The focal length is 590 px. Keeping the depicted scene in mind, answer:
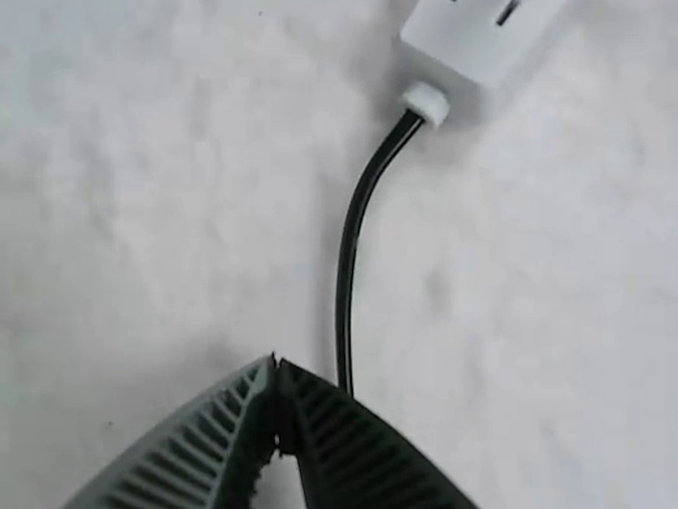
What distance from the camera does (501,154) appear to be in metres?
0.131

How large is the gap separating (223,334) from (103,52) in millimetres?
73

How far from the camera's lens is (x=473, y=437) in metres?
0.125

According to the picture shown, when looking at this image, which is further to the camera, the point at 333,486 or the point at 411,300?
the point at 411,300

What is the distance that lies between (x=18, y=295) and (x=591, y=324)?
127 mm

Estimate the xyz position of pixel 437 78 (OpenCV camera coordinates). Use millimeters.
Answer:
(21, -37, 129)

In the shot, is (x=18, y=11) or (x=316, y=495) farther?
(x=18, y=11)

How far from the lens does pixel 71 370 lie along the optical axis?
13.4cm

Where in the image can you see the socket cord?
[351,238]

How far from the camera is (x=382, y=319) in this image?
12.9 centimetres

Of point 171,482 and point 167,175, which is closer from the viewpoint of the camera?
point 171,482

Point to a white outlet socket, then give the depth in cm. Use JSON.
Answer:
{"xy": [497, 9], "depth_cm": 12.6}

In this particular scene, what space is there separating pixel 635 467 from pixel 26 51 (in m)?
0.164

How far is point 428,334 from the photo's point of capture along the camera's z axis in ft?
0.421

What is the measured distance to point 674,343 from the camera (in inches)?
4.92

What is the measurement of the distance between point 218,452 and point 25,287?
7.2 centimetres

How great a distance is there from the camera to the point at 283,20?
0.451 feet

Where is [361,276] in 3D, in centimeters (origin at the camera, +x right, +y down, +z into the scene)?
(0.5, 0.5, 13.0)

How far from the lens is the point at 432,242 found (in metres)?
0.130
